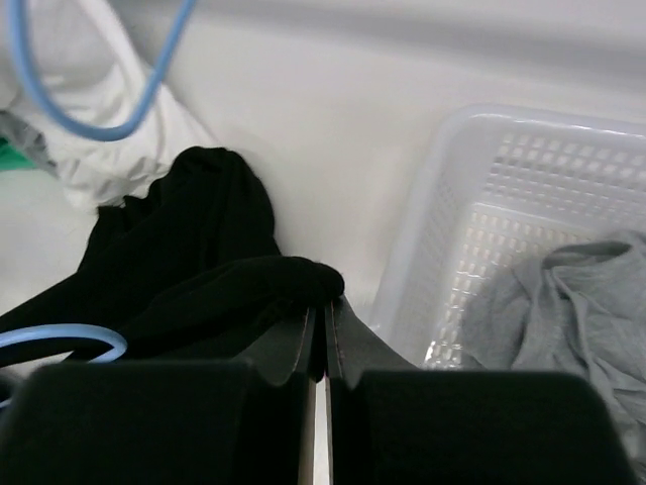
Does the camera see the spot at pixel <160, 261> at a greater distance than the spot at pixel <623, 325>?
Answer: yep
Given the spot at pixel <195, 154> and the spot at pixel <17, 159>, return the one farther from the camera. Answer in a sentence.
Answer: The spot at pixel <17, 159> is further.
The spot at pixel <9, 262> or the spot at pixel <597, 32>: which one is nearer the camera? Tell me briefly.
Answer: Should be the spot at pixel <597, 32>.
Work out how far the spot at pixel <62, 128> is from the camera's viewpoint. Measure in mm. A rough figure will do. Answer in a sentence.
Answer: Its depth is about 405 mm.
